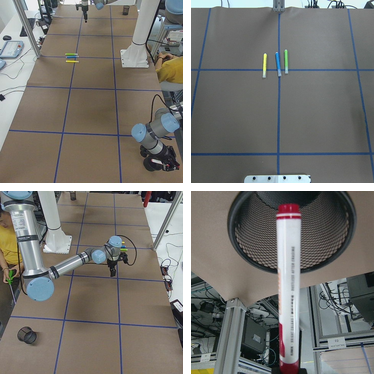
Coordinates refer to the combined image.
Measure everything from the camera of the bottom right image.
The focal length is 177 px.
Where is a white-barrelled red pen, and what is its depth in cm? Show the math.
Location: (288, 287)
Edge pixels: (278, 288), (299, 288)
Apparent span = 299 - 278 = 21 px
Actual span: about 1.3 cm
Distance from the camera = focal length * actual span / apparent span = 177 * 1.3 / 21 = 11.0 cm
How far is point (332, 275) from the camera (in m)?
0.329
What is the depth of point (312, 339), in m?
0.912
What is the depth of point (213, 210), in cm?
22.8
